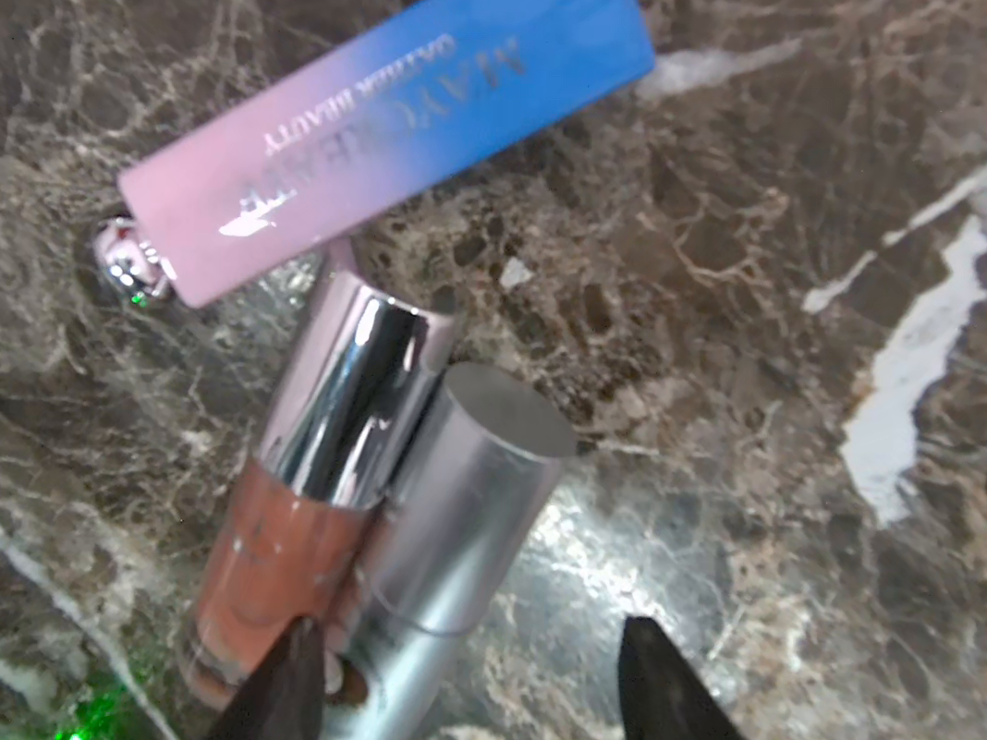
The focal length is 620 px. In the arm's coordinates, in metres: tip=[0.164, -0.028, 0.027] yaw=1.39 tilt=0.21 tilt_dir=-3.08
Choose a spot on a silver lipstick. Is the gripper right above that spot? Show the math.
Silver lipstick: pixel (458, 502)
Where the gripper would land: (472, 642)
Error right in the picture ≈ -0.001 m
Error up in the picture ≈ 0.023 m
Picture right, in the arm's axes = (cos(yaw), sin(yaw)) = (cos(1.39), sin(1.39)) = (0.180, 0.984)
Picture up, in the arm's axes = (-sin(yaw), cos(yaw)) = (-0.984, 0.180)
Move = error right * picture right + error up * picture up = -0.001 * (0.180, 0.984) + 0.023 * (-0.984, 0.180) = (-0.023, 0.003) m
New position = tip + move = (0.164, -0.028) + (-0.023, 0.003) = (0.141, -0.025) m
Distance to move = sqrt((-0.023)^2 + 0.003^2) = 0.023 m
Lined up (within 0.02 m)? 0.023 >= 0.02, so no
